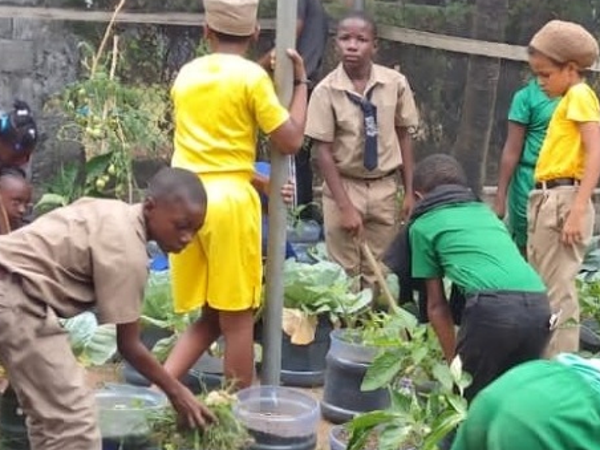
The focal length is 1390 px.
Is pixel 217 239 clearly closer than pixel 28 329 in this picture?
No

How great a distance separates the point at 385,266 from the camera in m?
5.76

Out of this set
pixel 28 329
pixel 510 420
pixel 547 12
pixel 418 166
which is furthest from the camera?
pixel 547 12

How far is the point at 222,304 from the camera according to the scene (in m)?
5.33

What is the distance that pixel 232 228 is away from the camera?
533 cm

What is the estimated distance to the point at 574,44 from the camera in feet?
19.4

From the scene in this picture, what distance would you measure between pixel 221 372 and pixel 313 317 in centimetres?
60

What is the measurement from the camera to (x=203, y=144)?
17.7ft

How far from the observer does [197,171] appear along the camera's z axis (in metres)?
5.42

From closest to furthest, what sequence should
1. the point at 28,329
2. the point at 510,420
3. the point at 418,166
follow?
1. the point at 510,420
2. the point at 28,329
3. the point at 418,166

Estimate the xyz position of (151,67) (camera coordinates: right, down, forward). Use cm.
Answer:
(-101, -108, 990)

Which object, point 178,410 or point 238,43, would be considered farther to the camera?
point 238,43

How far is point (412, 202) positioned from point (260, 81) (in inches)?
49.0

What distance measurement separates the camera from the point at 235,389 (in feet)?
17.5

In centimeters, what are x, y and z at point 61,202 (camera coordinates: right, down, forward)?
(-123, -11, 742)

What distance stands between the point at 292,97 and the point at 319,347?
136cm

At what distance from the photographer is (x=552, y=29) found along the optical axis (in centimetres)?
592

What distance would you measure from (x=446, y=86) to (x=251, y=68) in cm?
342

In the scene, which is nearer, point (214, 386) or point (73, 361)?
point (73, 361)

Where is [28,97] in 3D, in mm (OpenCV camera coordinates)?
(-1853, -864, 9918)

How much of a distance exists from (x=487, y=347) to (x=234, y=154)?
4.27ft

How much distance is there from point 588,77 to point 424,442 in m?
4.43

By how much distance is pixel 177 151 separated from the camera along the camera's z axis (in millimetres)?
5553
